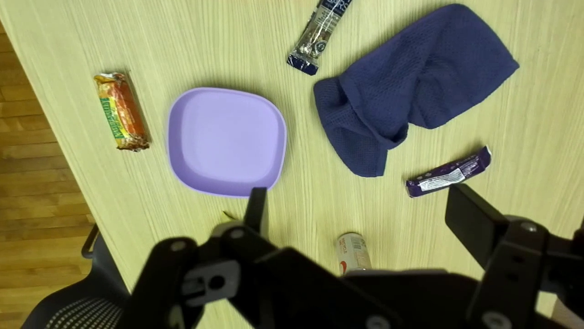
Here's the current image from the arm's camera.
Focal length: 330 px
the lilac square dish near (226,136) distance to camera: 54.5 cm
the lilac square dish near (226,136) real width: 18.7 cm
